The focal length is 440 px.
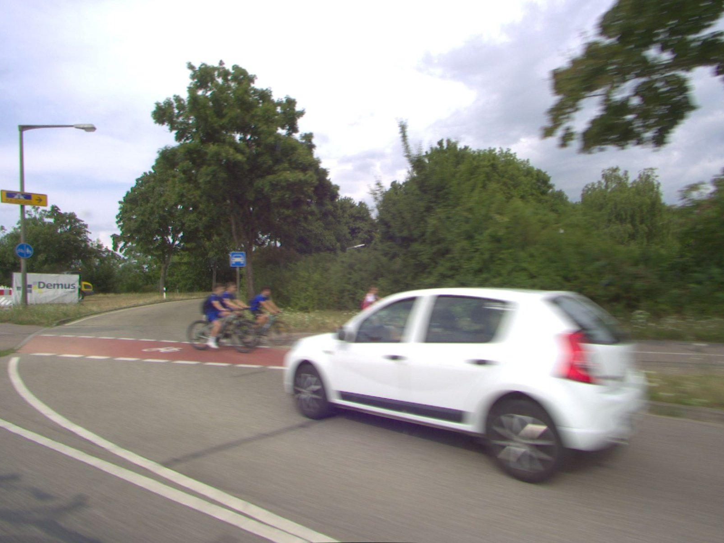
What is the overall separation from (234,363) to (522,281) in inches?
355

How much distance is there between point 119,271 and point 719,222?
218 feet

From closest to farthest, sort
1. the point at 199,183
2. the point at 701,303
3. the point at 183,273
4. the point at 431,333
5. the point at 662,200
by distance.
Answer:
the point at 431,333
the point at 701,303
the point at 199,183
the point at 662,200
the point at 183,273

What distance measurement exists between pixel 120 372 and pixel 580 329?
25.0ft

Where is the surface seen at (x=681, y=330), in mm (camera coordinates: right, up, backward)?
(7847, -1386, -10897)

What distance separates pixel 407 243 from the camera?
17.6 m

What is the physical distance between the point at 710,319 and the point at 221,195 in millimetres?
18966

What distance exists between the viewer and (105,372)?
790cm

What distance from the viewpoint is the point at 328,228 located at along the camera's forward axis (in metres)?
46.4

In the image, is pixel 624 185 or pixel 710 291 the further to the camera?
pixel 624 185

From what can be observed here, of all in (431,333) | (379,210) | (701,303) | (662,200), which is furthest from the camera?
(662,200)

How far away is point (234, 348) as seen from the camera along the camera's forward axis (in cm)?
1110

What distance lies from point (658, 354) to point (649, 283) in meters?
3.78

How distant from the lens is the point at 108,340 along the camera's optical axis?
40.6 feet

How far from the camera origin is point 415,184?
17.4m

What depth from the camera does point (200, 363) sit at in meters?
9.02

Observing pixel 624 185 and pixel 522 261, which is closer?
pixel 522 261

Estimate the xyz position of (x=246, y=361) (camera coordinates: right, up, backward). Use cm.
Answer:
(-249, -186, -953)

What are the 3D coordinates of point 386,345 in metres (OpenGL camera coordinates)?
(0.25, -0.72, -4.51)

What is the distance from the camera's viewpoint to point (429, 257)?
16.1 m

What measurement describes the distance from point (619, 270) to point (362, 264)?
1018 centimetres

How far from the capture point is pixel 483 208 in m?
14.5

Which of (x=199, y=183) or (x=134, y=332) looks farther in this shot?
(x=199, y=183)
